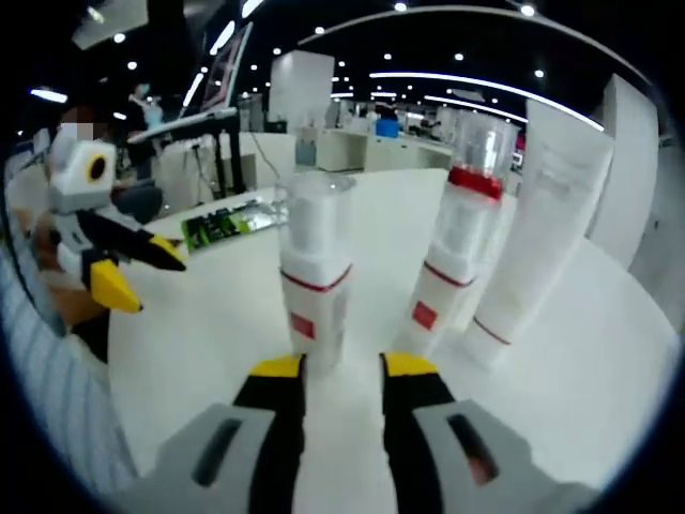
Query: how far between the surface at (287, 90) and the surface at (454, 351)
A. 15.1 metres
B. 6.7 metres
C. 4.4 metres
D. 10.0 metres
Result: C. 4.4 metres
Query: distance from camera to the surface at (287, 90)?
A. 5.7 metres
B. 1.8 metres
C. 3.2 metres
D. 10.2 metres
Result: C. 3.2 metres
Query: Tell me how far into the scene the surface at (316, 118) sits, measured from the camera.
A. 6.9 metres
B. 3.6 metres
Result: B. 3.6 metres
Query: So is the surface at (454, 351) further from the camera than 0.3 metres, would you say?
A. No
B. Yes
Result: A. No
